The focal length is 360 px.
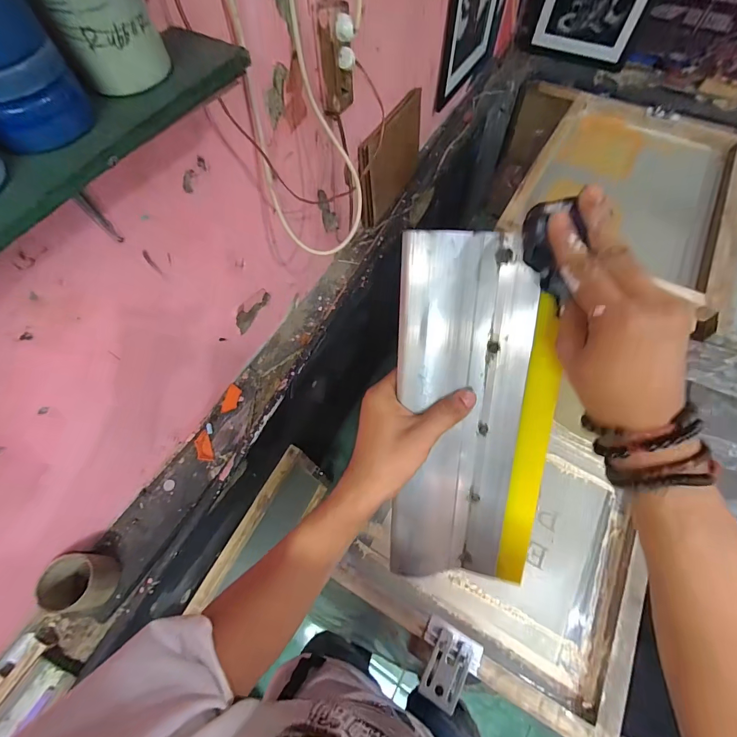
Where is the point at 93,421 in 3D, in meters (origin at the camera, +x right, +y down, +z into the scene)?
(-0.458, 0.089, 0.598)

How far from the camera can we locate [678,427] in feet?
0.771

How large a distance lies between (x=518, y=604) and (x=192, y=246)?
0.791 m

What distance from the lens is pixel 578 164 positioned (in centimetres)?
97.4

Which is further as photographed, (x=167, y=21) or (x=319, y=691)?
(x=319, y=691)

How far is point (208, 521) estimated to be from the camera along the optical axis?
84.3 centimetres

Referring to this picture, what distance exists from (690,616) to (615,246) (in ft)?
0.799

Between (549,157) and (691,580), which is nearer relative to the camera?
(691,580)

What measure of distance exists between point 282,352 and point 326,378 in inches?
9.07

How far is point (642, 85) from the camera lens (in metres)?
1.595

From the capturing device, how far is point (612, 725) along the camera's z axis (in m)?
0.475

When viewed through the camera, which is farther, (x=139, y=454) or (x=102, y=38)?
(x=139, y=454)

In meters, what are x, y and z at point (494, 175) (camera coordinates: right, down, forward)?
(0.675, -1.037, 1.927)

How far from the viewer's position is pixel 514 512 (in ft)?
1.163

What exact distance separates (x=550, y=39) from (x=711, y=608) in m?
2.219

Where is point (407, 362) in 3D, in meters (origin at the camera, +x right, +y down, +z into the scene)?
(0.034, -0.006, 0.317)

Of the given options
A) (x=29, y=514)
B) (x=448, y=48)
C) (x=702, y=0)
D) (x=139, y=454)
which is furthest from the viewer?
(x=702, y=0)

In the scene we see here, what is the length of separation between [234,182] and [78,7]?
322mm

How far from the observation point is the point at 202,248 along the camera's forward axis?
620 mm

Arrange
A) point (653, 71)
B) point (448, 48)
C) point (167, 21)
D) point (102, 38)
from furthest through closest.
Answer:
point (653, 71) → point (448, 48) → point (167, 21) → point (102, 38)

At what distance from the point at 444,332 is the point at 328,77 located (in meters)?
0.636

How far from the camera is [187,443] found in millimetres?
835

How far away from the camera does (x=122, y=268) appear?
502 millimetres
